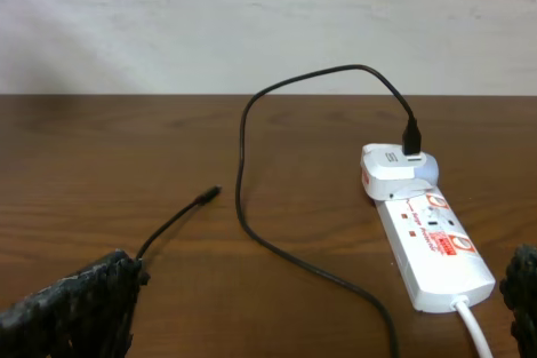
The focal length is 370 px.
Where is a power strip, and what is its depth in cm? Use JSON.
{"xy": [445, 271], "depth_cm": 27.4}
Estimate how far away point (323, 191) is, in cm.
39.4
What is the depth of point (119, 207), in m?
0.37
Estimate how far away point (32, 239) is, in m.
0.34
